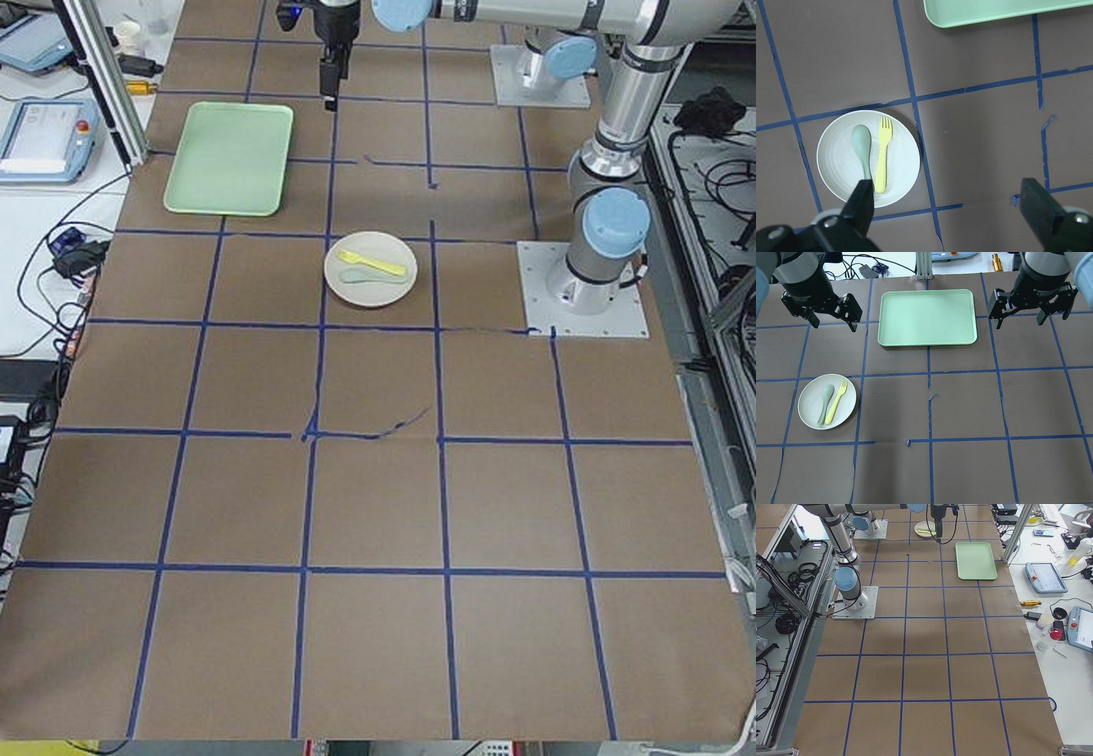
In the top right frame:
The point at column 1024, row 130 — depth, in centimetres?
Estimated at 48.5 cm.
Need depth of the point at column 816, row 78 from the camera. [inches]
The camera is 18.3 in from the point at column 816, row 78.
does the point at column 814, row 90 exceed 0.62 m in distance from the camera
no
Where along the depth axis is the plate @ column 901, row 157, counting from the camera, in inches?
Somewhere near 19.6 in.
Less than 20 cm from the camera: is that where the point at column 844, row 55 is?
no
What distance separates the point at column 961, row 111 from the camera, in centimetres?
Roughly 47.8 cm.
